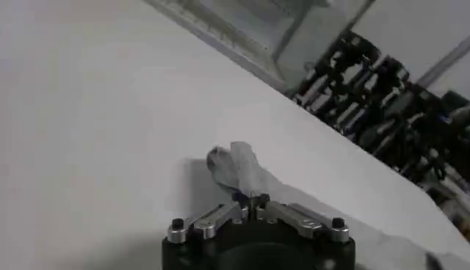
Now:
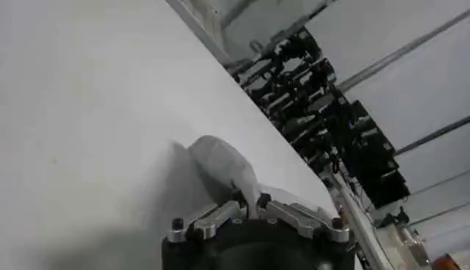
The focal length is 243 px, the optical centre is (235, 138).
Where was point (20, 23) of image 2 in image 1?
[129, 88]
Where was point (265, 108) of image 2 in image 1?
[333, 122]
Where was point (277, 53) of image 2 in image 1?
[333, 66]
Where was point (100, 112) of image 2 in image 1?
[179, 133]
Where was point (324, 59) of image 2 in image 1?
[387, 57]
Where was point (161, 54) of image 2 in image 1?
[219, 90]
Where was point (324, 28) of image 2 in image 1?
[381, 28]
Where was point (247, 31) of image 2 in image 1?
[297, 56]
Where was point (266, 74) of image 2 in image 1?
[326, 90]
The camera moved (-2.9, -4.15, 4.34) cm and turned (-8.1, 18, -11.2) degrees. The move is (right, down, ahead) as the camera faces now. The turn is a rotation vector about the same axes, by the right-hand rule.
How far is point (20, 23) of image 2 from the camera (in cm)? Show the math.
In image 1: (129, 88)
Lens distortion: small
Without the rotation = (129, 88) rotated by (8.1, -18, 11.2) degrees = (31, 0)
Shift in y = 0 - 23 = -23 px
Pixels from centre = 0 - 138 = -138 px
Depth = (focal length × move down - pixels from centre × move ahead) / shift = (243 × (-4.15) - (-138) × 4.34) / (-23) = (-1008.45 - (-598.92)) / (-23) = -409.53 / (-23) = 17.8 cm
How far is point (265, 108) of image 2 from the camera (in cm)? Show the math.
In image 1: (333, 122)
Lens distortion: small
Without the rotation = (333, 122) rotated by (8.1, -18, 11.2) degrees = (257, 101)
Shift in x = 257 - 265 = -8 px, too small to triangulate
Estimated depth ≈ 131.9 cm
